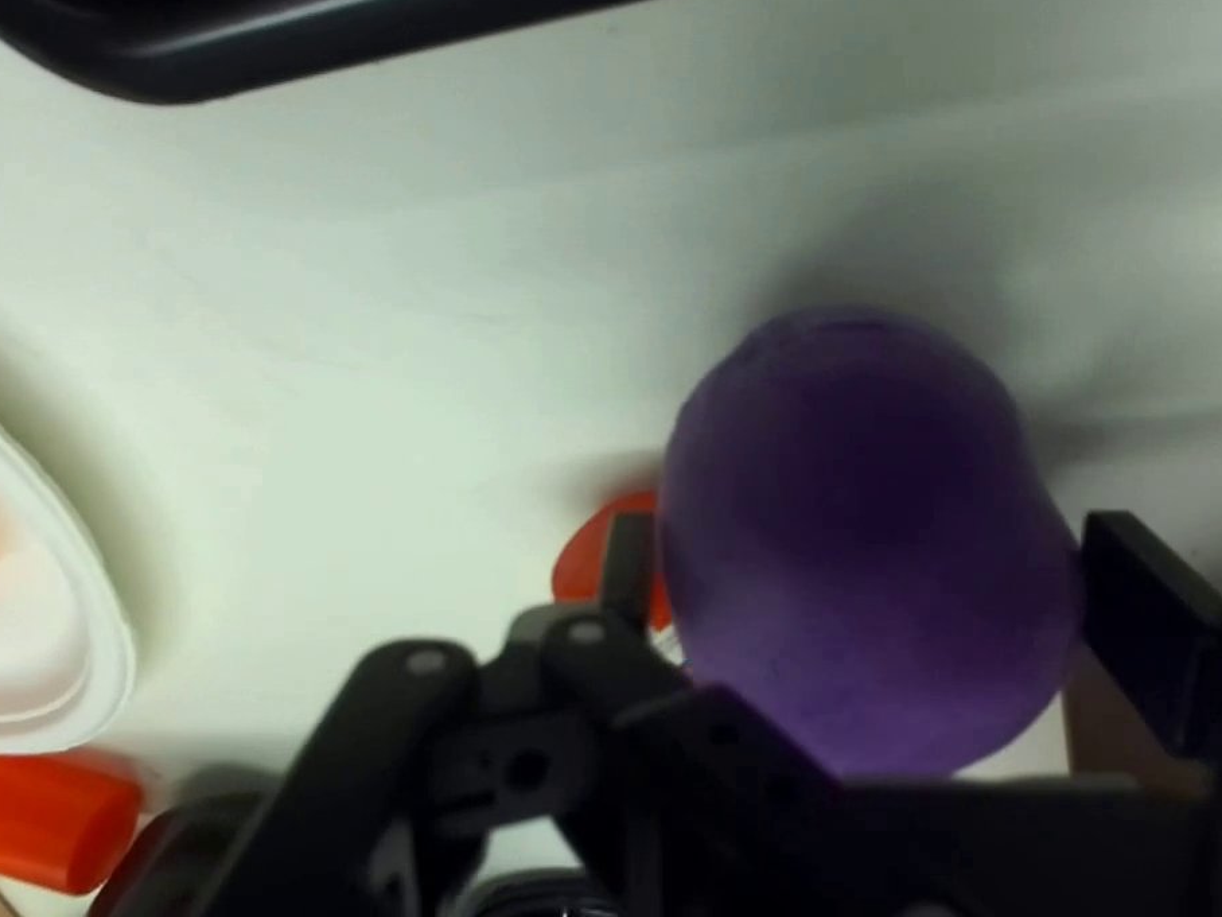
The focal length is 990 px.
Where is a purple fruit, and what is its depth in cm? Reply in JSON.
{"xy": [866, 527], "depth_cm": 14.1}
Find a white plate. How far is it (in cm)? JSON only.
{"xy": [108, 633], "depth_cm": 27.2}
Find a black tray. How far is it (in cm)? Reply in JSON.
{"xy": [347, 37], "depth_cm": 13.9}
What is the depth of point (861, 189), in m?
0.167
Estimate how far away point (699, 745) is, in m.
0.092
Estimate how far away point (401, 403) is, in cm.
21.5
